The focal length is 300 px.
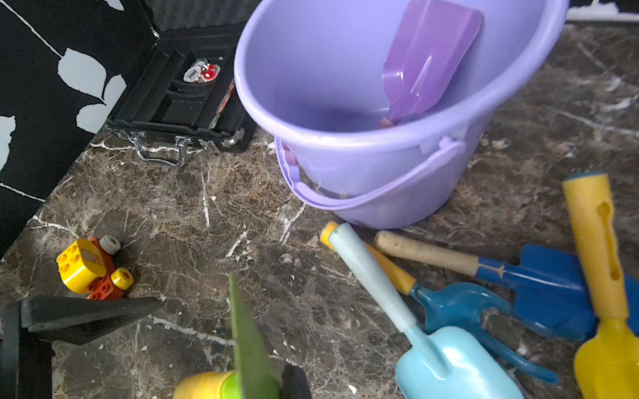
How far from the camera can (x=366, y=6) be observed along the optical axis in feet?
0.99

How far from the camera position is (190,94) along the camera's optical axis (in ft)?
1.61

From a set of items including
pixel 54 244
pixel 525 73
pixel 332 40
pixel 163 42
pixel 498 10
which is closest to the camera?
pixel 525 73

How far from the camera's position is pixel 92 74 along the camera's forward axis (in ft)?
1.82

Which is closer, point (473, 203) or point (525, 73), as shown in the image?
point (525, 73)

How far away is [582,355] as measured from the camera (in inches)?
10.02

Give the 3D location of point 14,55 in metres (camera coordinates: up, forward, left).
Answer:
(0.230, 0.442, 0.519)

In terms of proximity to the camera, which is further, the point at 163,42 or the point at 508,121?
the point at 163,42

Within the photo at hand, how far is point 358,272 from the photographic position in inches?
11.33

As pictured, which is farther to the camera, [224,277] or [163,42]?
[163,42]

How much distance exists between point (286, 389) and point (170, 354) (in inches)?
12.47

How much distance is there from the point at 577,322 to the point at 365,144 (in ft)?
0.77

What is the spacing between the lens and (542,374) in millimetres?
252

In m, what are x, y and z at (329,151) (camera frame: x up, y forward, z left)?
(0.026, 0.181, -0.004)

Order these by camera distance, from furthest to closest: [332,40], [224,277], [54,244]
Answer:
[54,244] → [224,277] → [332,40]

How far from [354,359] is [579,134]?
30.4cm

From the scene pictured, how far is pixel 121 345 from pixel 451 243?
396 mm

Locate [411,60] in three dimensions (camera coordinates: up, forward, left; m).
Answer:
(0.119, 0.295, -0.082)

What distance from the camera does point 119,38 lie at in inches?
22.96

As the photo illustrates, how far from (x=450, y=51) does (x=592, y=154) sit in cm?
17.7

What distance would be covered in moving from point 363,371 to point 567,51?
39.8cm

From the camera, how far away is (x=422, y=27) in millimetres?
291

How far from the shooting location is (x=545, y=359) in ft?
0.88
